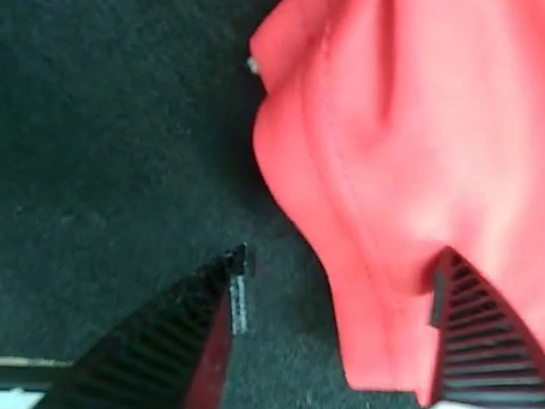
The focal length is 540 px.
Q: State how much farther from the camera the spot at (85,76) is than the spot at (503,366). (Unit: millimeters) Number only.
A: 32
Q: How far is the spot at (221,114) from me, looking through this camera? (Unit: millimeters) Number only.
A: 126
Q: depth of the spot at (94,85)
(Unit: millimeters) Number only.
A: 124
